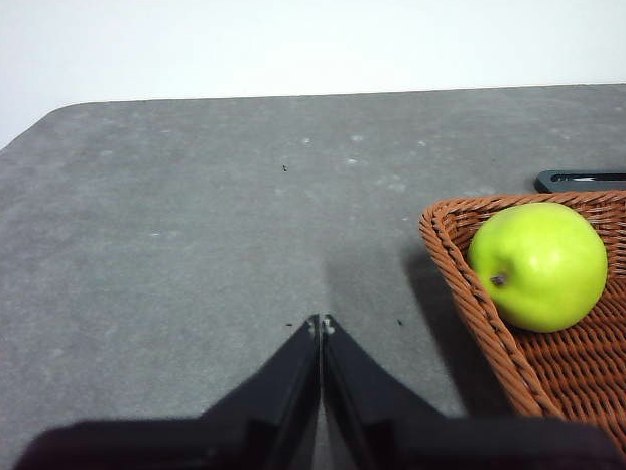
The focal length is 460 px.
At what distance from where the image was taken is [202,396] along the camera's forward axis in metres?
0.25

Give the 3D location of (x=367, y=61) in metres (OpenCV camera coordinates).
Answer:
(0.085, -0.273, 0.720)

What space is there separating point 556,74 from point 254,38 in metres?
0.50

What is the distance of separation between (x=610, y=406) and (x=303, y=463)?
0.648 feet

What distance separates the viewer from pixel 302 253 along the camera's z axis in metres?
0.37

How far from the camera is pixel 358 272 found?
1.132 feet

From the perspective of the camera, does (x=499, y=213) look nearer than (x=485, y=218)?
Yes

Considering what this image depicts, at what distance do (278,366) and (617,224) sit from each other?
31.1 centimetres

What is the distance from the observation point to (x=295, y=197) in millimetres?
450

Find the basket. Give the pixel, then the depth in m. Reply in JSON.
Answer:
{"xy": [515, 348], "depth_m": 0.202}

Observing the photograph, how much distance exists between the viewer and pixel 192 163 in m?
0.52

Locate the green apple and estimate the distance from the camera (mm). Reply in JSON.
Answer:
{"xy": [537, 265], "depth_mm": 232}

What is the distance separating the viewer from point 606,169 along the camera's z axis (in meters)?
0.48

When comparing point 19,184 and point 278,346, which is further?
point 19,184

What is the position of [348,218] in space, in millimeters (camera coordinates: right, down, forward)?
(32, -15, 414)

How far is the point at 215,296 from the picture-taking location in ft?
1.07

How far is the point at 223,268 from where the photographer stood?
13.90 inches

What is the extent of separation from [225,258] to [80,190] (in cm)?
20.5

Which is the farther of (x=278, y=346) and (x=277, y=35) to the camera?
(x=277, y=35)
